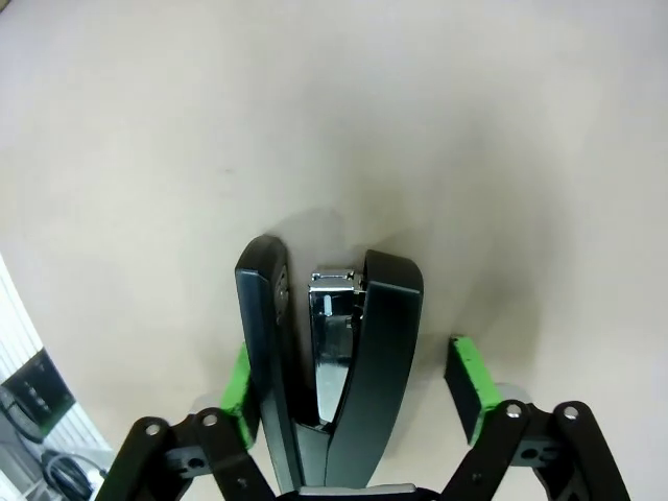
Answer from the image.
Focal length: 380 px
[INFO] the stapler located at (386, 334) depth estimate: 0.11 meters
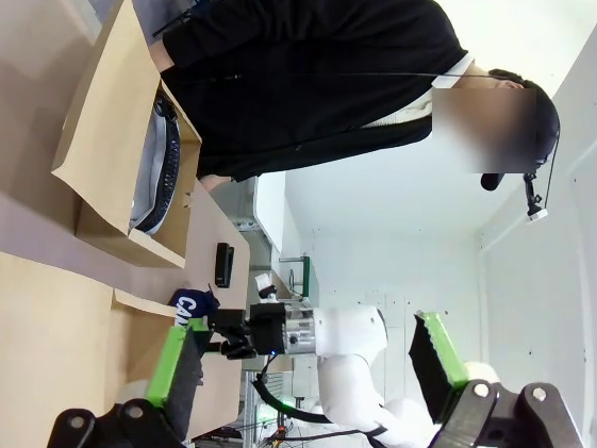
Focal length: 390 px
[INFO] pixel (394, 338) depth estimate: 3.54 meters
